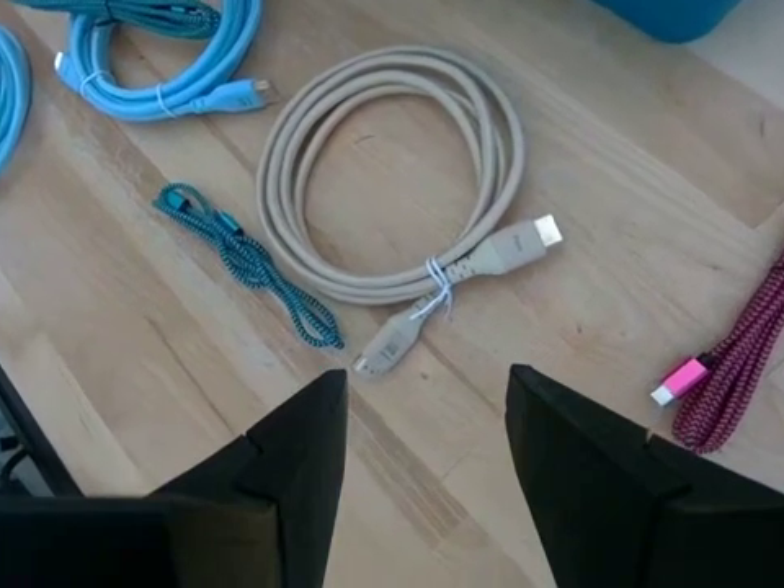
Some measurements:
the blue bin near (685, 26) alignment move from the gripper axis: right: 12.9 cm, up: 8.7 cm
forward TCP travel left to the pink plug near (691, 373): 10.7 cm
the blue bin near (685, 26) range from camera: 23.6 cm
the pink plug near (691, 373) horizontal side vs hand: right
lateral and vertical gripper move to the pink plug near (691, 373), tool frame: right: 12.7 cm, down: 5.5 cm
